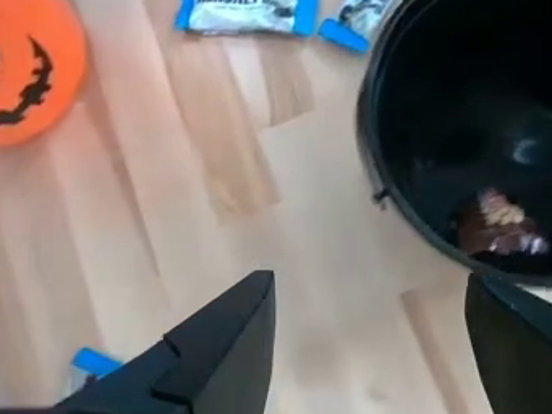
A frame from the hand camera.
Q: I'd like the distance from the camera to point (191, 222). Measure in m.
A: 0.340 m
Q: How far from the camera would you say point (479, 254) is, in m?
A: 0.229 m
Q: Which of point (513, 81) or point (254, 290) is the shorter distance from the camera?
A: point (254, 290)
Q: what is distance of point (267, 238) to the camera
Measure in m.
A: 0.328 m
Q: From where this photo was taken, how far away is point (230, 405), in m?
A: 0.075 m
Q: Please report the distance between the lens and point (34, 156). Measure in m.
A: 0.372 m
